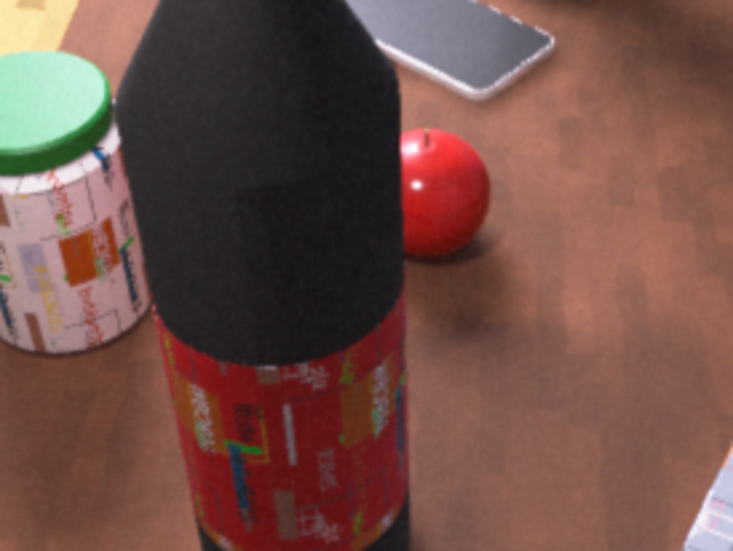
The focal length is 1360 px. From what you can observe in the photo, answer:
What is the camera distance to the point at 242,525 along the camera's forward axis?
514 millimetres

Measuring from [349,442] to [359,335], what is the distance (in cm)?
5.1

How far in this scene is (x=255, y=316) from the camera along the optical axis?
16.96 inches

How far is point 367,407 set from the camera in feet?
1.572

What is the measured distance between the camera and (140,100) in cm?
40.3

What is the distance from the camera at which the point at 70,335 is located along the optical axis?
653 mm

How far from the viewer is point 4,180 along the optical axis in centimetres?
59.1

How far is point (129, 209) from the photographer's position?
2.091 ft

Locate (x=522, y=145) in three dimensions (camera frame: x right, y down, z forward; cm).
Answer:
(8.9, -7.4, 76.9)

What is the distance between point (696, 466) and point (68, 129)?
31.2cm

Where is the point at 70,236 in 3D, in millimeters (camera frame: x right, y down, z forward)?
(-130, -17, 614)

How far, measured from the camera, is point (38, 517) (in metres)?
0.599
